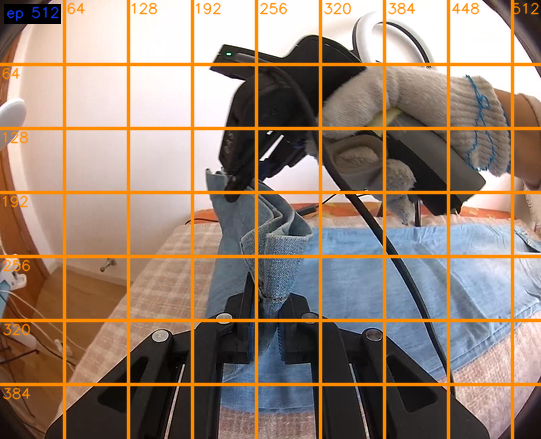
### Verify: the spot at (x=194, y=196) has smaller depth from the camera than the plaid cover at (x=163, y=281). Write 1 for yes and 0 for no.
0

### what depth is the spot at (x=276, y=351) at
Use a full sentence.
The distance between the lens and the spot at (x=276, y=351) is 15.3 cm.

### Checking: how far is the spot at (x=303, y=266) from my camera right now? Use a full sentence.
The camera sees the spot at (x=303, y=266) at a depth of 25.5 cm.

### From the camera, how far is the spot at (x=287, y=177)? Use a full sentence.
By my estimate, the spot at (x=287, y=177) is 42.7 cm from the camera.

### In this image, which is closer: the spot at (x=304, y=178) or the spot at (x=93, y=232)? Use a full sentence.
In the comparison between the spot at (x=304, y=178) and the spot at (x=93, y=232), the closer to the camera is the spot at (x=304, y=178).

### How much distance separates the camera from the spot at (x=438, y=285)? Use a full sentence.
The range from the camera to the spot at (x=438, y=285) is 18.5 cm.

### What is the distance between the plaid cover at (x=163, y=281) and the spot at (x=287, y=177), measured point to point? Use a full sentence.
The direct distance between the plaid cover at (x=163, y=281) and the spot at (x=287, y=177) works out to 30.9 cm.

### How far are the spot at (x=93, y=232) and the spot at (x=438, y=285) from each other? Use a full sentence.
distance from the spot at (x=93, y=232) to the spot at (x=438, y=285) is roughly 94.3 cm

